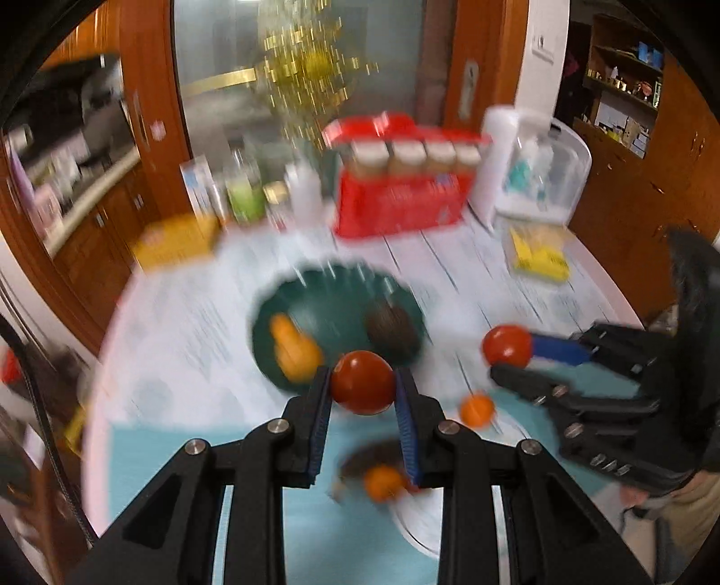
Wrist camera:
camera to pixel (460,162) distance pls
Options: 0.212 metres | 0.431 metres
0.431 metres
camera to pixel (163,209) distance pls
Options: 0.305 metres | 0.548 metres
0.548 metres
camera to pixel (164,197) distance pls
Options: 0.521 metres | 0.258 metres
0.521 metres
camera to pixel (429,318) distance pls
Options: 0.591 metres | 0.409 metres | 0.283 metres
0.409 metres
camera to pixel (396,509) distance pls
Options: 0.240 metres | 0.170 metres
0.240 metres
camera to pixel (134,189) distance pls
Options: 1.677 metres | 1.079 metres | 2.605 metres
1.079 metres
